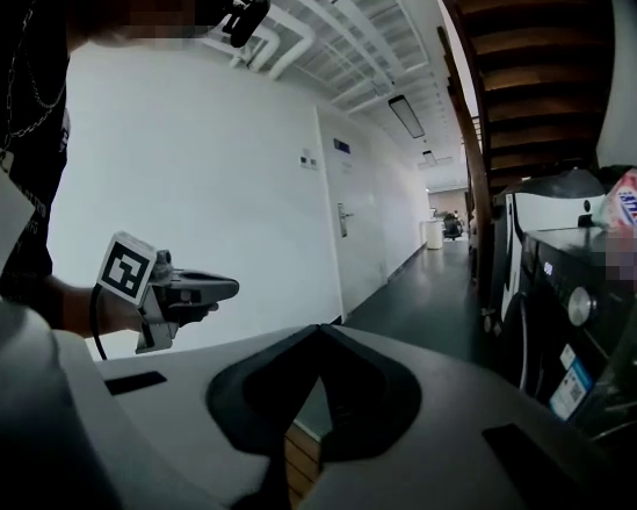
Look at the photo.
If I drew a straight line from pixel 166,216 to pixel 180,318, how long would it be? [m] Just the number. 0.74
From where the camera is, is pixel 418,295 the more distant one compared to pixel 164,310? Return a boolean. true
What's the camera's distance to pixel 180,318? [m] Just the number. 0.22
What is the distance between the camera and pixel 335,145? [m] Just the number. 1.58
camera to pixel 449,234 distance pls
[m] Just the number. 4.25
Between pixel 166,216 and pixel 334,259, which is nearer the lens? pixel 166,216
